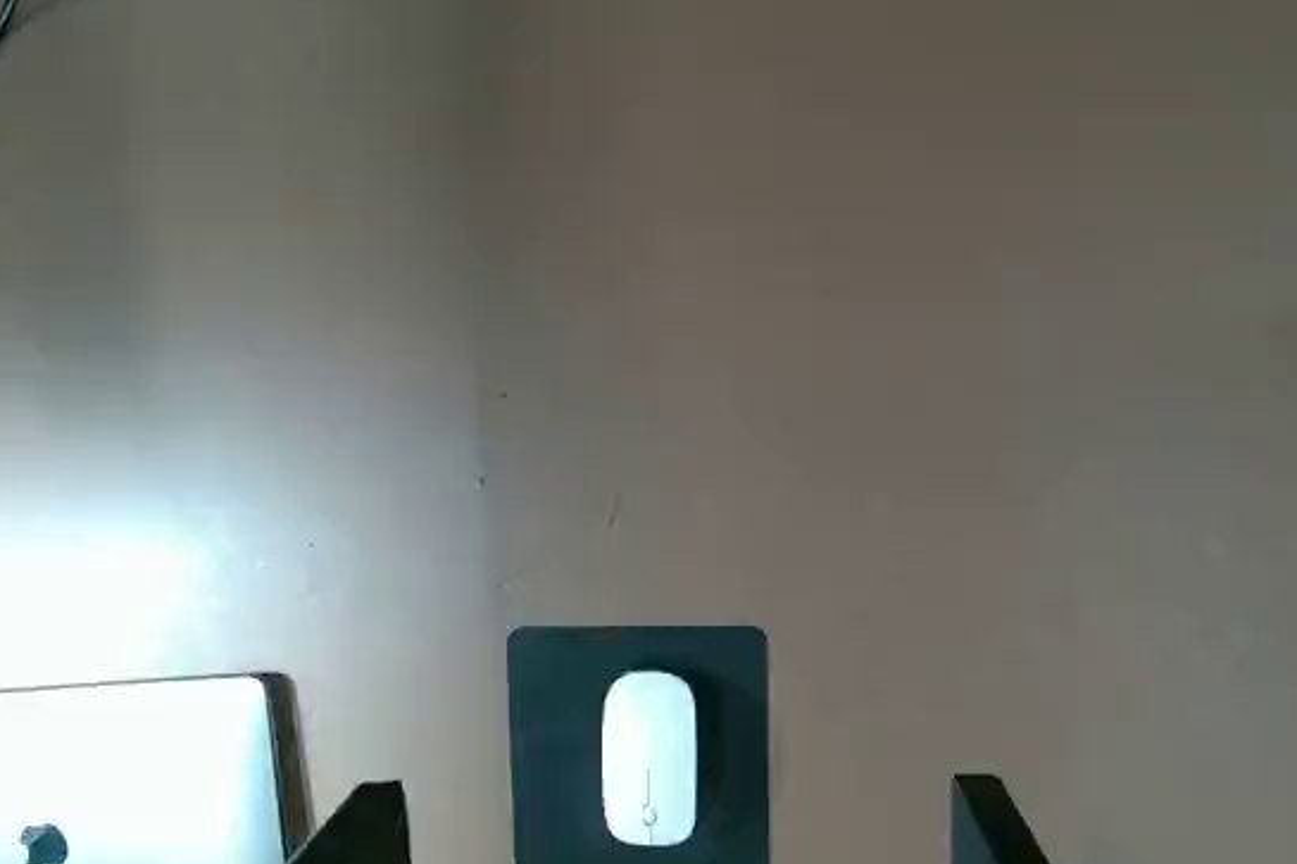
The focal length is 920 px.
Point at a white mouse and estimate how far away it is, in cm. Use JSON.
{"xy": [648, 705], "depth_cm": 56.1}
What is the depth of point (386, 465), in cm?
57.6
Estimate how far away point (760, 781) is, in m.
0.586
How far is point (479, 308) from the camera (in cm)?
56.7
